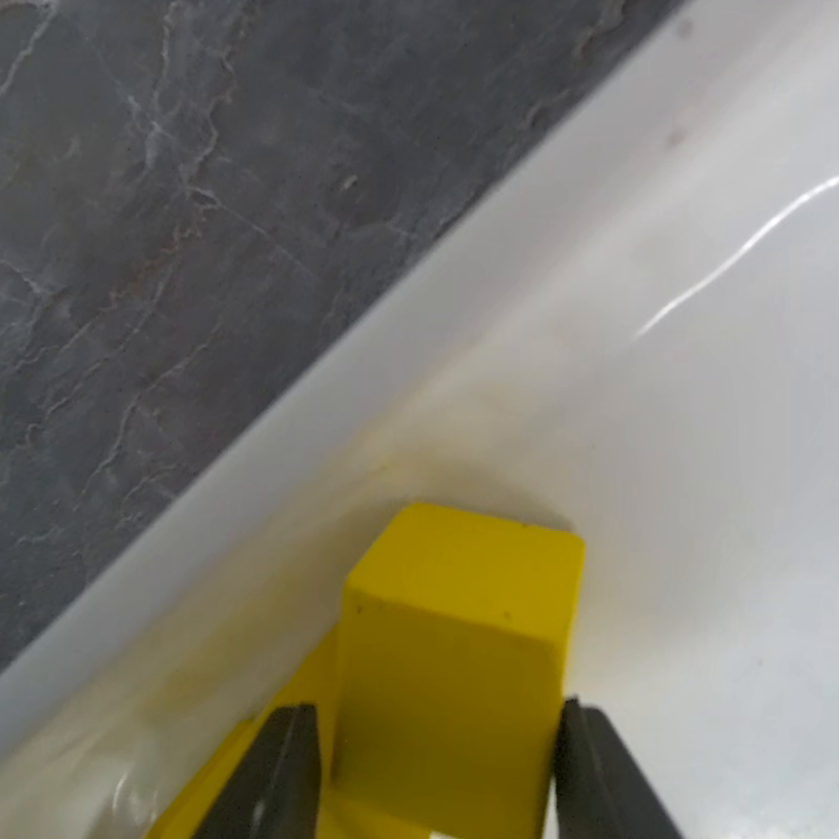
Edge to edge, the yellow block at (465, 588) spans 0.028 metres.
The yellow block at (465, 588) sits 0.092 metres from the camera.
